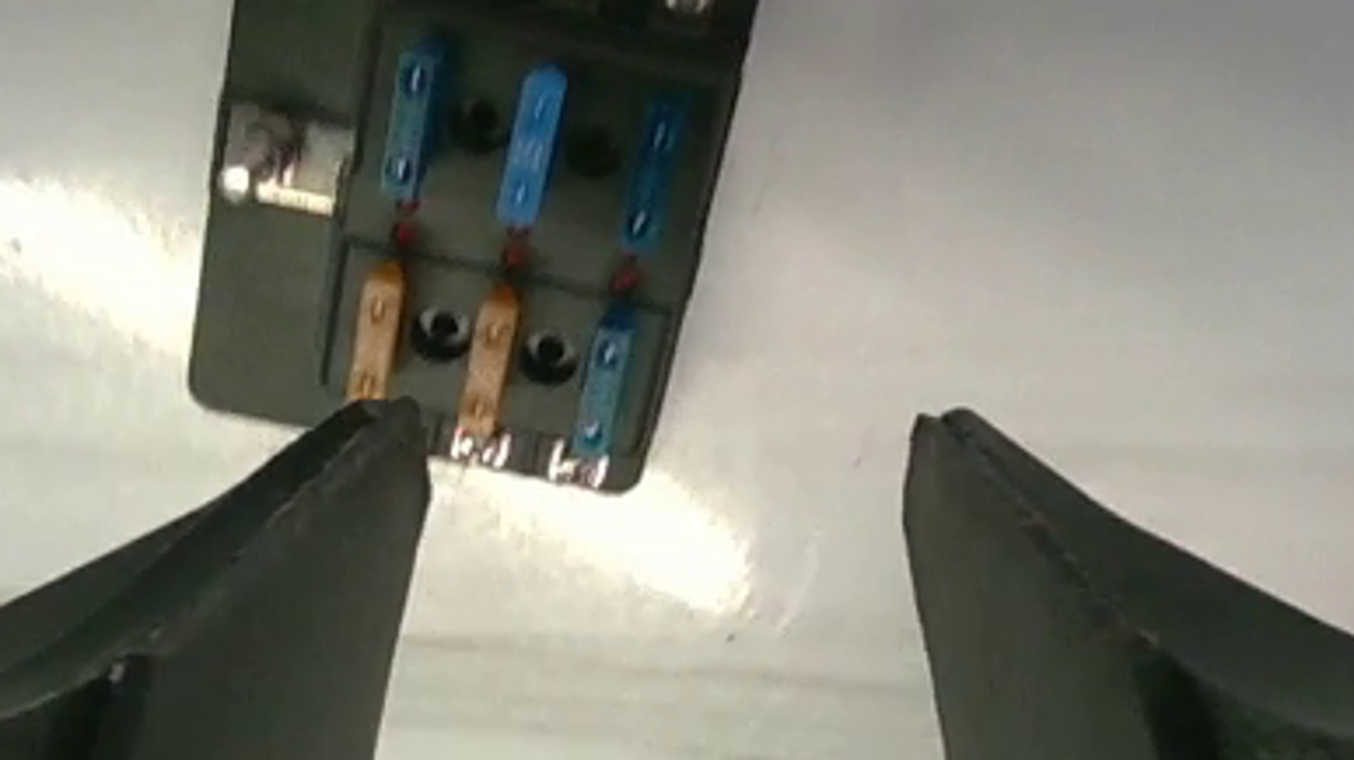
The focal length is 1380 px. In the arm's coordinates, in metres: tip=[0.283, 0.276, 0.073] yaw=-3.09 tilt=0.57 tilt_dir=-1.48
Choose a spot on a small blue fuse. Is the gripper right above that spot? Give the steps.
Small blue fuse: at (614, 337)
Where the gripper would land: (659, 293)
Gap right in the image ≈ -0.006 m
Gap up in the image ≈ -0.005 m
Image right, in the arm's axes = (cos(yaw), sin(yaw)) = (cos(-3.09), sin(-3.09)) = (-0.999, -0.052)
Image up, in the arm's axes = (-sin(yaw), cos(yaw)) = (0.052, -0.999)
Move = gap right · image right + gap up · image up = -0.006 · (-0.999, -0.052) + (-0.005) · (0.052, -0.999) = (0.006, 0.005) m
New position = tip + move = (0.283, 0.276) + (0.006, 0.005) = (0.289, 0.281) m
Distance to move = √(0.006² + 0.005²) = 0.008 m
Lined up (within 0.02 m)? 0.008 < 0.02, so yes
